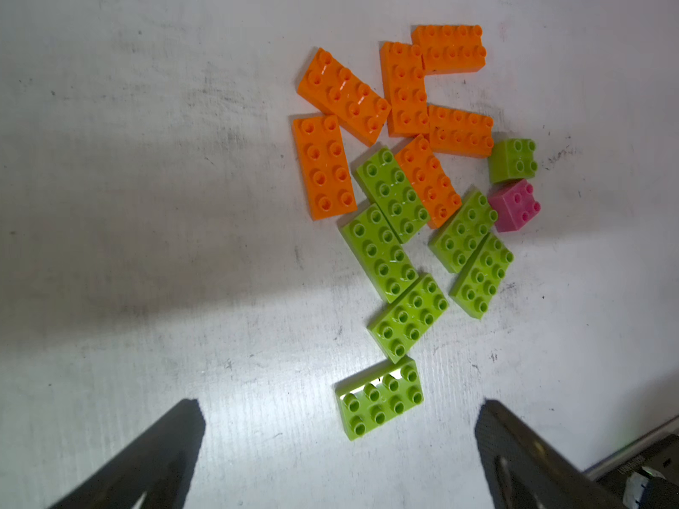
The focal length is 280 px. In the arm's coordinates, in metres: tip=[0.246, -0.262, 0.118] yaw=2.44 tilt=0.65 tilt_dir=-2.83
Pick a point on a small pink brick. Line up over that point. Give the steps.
Small pink brick: pixel (513, 205)
Spot straight below the gripper: (283, 345)
Offset right in the picture ≈ 0.183 m
Offset up in the picture ≈ 0.096 m
Picture right, in the arm's axes = (cos(yaw), sin(yaw)) = (cos(2.44), sin(2.44)) = (-0.764, 0.645)
Picture up, in the arm's axes = (-sin(yaw), cos(yaw)) = (-0.645, -0.764)
Move = offset right * picture right + offset up * picture up = 0.183 * (-0.764, 0.645) + 0.096 * (-0.645, -0.764) = (-0.202, 0.045) m
Target = tip + move = (0.246, -0.262) + (-0.202, 0.045) = (0.044, -0.217) m
Distance to move = sqrt((-0.202)^2 + 0.045^2) = 0.207 m
Lined up before moving (within 0.02 m)? 0.207 >= 0.02, so no
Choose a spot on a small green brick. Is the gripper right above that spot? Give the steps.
Small green brick: pixel (513, 160)
Spot straight below the gripper: (283, 345)
Offset right in the picture ≈ 0.183 m
Offset up in the picture ≈ 0.131 m
Picture right, in the arm's axes = (cos(yaw), sin(yaw)) = (cos(2.44), sin(2.44)) = (-0.764, 0.645)
Picture up, in the arm's axes = (-sin(yaw), cos(yaw)) = (-0.645, -0.764)
Move = offset right * picture right + offset up * picture up = 0.183 * (-0.764, 0.645) + 0.131 * (-0.645, -0.764) = (-0.224, 0.018) m
Target = tip + move = (0.246, -0.262) + (-0.224, 0.018) = (0.022, -0.244) m
Distance to move = sqrt((-0.224)^2 + 0.018^2) = 0.225 m
Lined up (within 0.02 m)? 0.225 >= 0.02, so no
